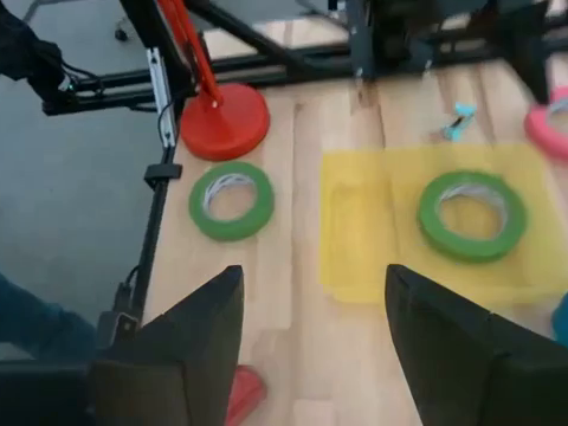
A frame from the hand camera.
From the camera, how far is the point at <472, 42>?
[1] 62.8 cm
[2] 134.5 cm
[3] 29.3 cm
[1] 62.8 cm
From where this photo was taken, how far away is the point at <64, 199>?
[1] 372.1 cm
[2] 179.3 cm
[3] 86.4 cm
[2] 179.3 cm
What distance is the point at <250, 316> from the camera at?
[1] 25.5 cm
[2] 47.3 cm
[2] 47.3 cm
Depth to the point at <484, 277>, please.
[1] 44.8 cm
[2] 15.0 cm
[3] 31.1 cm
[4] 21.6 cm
[1] 44.8 cm
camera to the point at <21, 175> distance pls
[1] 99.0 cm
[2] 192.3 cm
[2] 192.3 cm
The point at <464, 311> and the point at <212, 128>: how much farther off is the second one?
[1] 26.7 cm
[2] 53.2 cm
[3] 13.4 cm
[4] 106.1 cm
[2] 53.2 cm
